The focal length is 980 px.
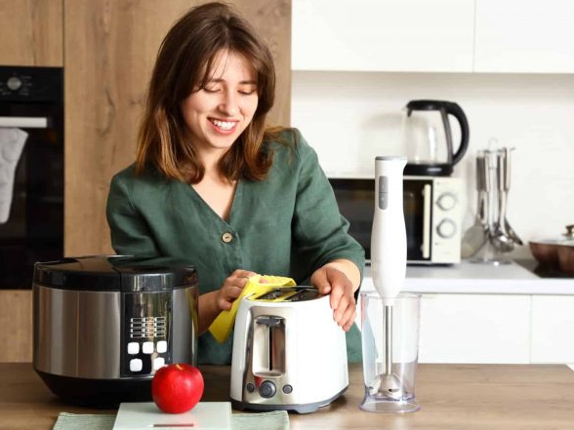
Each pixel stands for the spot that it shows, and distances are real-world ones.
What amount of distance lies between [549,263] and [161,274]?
75.7 inches

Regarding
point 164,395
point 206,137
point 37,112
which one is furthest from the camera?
point 37,112

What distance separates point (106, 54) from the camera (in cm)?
273

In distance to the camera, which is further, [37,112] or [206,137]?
[37,112]

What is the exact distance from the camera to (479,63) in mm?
2873

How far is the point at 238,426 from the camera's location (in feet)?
4.17

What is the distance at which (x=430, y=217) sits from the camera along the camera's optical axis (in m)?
2.87

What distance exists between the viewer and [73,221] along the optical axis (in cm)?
276

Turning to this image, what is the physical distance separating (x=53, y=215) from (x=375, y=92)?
3.71ft

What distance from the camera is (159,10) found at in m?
2.73

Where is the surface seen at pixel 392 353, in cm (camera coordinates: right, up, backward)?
(15, -19, -136)

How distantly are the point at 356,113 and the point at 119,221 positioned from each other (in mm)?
1608

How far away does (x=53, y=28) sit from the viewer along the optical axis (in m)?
2.72

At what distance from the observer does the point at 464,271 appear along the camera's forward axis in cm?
283

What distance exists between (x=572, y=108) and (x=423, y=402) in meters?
2.07

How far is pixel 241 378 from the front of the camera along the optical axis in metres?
1.35

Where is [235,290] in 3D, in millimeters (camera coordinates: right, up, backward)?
(-75, -110, -1437)

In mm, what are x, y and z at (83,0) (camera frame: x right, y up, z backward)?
(-560, 592, -2716)

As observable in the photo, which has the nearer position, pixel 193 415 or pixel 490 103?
pixel 193 415

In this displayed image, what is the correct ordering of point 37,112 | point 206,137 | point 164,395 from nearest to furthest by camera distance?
1. point 164,395
2. point 206,137
3. point 37,112

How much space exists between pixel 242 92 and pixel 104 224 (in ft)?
3.99

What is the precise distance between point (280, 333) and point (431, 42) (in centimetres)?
173

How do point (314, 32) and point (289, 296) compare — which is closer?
point (289, 296)
